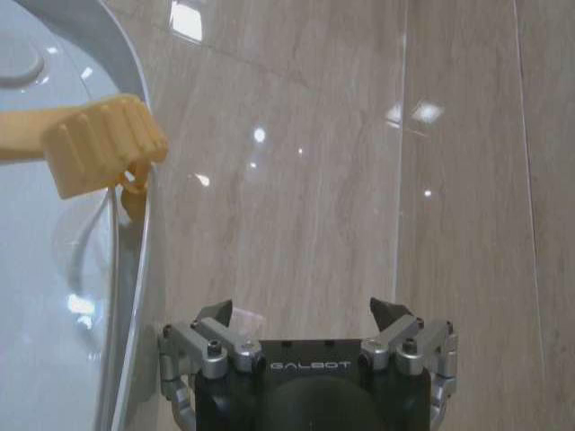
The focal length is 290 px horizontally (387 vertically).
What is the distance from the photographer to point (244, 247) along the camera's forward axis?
0.656 meters

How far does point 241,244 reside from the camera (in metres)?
0.656

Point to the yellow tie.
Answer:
[99,148]

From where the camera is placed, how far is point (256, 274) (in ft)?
2.135
